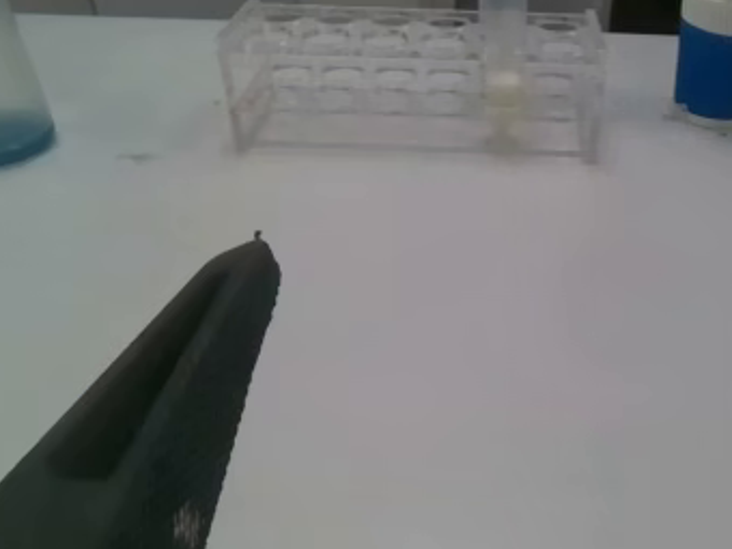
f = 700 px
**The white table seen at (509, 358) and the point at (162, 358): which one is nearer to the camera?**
the point at (162, 358)

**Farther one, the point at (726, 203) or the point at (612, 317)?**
the point at (726, 203)

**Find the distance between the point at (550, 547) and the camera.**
236 millimeters

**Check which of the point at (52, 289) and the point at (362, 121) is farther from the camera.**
the point at (362, 121)

